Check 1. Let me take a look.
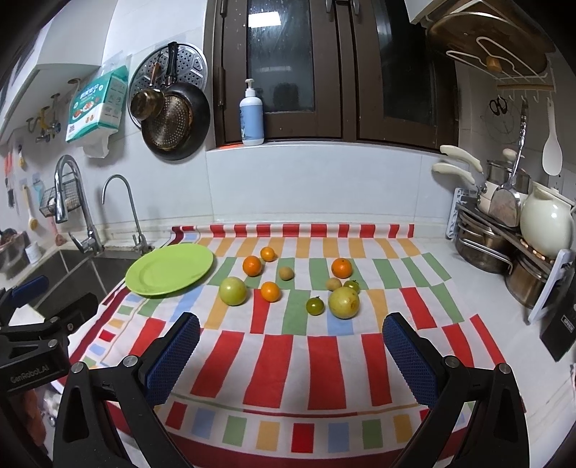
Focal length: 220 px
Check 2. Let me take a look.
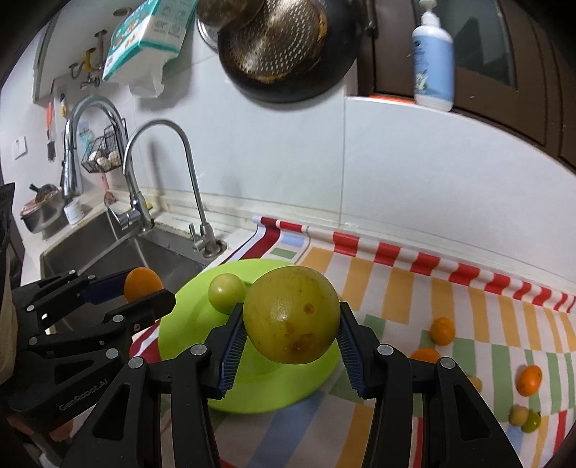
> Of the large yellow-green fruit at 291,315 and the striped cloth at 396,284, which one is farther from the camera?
striped cloth
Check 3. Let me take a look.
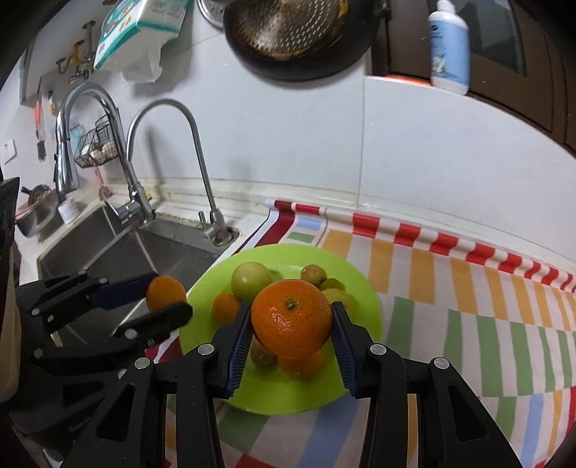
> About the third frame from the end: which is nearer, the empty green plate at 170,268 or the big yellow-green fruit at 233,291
big yellow-green fruit
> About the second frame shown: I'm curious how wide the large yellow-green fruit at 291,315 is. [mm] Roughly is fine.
44
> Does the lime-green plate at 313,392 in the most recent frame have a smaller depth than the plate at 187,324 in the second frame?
Yes
